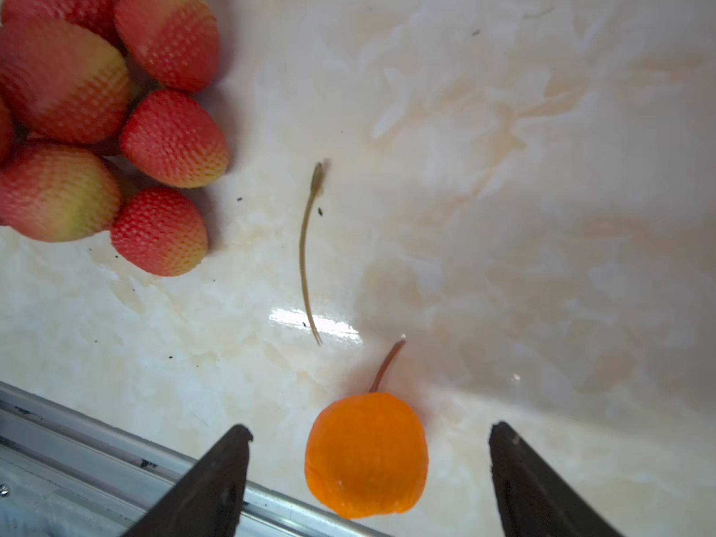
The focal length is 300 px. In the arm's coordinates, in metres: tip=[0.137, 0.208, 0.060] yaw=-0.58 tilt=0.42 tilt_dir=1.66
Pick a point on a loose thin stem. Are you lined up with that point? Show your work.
Loose thin stem: at (303, 251)
Going straight down, the gripper lands at: (393, 363)
Error right in the picture ≈ -0.045 m
Error up in the picture ≈ 0.049 m
Picture right, in the arm's axes = (cos(yaw), sin(yaw)) = (cos(-0.58), sin(-0.58)) = (0.836, -0.548)
Picture up, in the arm's axes = (-sin(yaw), cos(yaw)) = (0.548, 0.836)
Move = error right × picture right + error up × picture up = -0.045 × (0.836, -0.548) + 0.049 × (0.548, 0.836) = (-0.011, 0.066) m
Target = tip + move = (0.137, 0.208) + (-0.011, 0.066) = (0.126, 0.274) m
Distance to move = √((-0.011)² + 0.066²) = 0.067 m
Lined up (within 0.02 m)? 0.067 ≥ 0.02, so no
